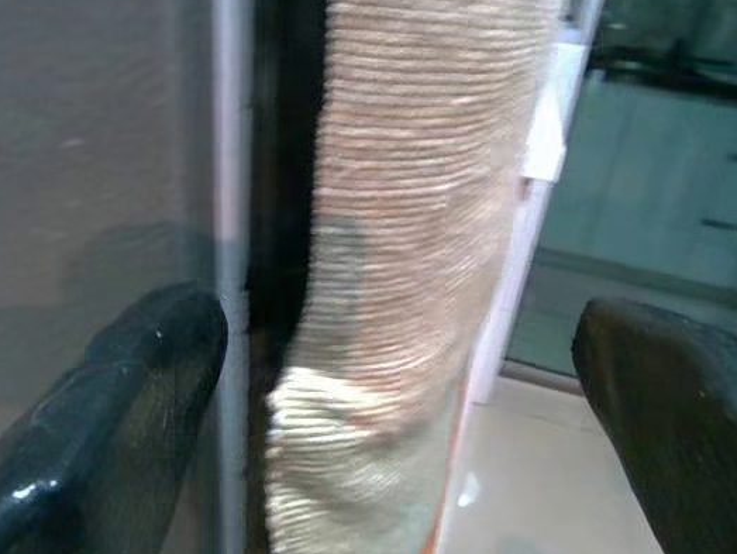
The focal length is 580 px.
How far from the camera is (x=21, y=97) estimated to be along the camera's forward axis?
0.285ft

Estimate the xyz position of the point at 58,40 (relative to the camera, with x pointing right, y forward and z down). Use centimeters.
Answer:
(-4.5, 8.1, -3.4)

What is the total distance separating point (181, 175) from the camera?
9.4 cm

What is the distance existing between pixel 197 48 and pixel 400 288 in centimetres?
5.1

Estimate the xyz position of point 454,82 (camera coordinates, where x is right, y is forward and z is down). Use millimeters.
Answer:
(13, 85, -29)

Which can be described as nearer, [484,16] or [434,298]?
[484,16]

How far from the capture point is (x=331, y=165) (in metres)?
0.086

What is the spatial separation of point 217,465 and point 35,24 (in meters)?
0.084

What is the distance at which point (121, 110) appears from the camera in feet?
0.289

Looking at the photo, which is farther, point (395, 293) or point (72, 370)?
point (395, 293)

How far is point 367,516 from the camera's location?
126mm

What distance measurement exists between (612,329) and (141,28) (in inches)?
3.31

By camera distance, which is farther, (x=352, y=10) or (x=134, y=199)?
(x=134, y=199)

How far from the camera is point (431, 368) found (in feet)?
0.386

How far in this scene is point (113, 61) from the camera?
0.273 feet

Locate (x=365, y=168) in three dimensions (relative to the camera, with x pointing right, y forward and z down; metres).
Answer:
(-0.001, 0.088, -0.017)

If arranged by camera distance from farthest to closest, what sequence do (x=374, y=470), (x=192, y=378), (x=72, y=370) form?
(x=374, y=470)
(x=192, y=378)
(x=72, y=370)

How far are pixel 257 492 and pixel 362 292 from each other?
1.89 inches

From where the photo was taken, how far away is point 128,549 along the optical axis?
68 mm

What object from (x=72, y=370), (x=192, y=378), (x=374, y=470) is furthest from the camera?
(x=374, y=470)

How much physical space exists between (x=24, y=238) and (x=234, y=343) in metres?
0.042

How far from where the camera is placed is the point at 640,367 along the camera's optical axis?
83 millimetres
